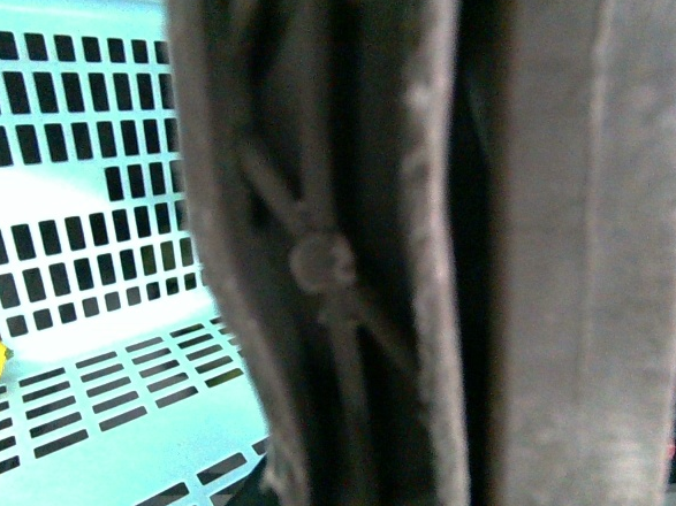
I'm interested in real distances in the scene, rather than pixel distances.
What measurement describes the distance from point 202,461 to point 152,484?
0.078 ft

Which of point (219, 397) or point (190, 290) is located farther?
point (190, 290)

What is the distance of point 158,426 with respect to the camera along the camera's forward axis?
23.9 centimetres

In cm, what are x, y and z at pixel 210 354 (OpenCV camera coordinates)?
(-8.2, 6.5, 29.1)

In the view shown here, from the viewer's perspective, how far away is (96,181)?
0.28 meters

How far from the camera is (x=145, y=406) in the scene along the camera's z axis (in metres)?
0.25

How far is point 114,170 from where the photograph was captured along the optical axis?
0.922ft

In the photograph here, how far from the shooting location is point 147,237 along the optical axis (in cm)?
30.5

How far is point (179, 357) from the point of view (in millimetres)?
289

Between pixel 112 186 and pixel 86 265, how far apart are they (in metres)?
0.05

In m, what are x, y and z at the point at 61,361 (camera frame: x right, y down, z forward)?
(-0.175, 0.069, 0.287)

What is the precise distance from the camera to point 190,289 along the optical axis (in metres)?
0.33

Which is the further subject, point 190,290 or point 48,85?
point 190,290

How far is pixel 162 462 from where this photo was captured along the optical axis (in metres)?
0.22

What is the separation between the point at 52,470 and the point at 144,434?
0.04m

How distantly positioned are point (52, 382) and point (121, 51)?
19.9cm

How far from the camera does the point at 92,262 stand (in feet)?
0.95

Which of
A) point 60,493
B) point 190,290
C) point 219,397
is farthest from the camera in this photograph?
point 190,290

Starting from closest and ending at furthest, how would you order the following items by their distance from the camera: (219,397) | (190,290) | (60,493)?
(60,493) < (219,397) < (190,290)

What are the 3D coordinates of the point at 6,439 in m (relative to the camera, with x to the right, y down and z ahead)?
(-0.170, 0.096, 0.230)

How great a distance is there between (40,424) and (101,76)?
19.5 cm

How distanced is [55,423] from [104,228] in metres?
0.12

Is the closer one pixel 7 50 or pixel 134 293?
pixel 7 50
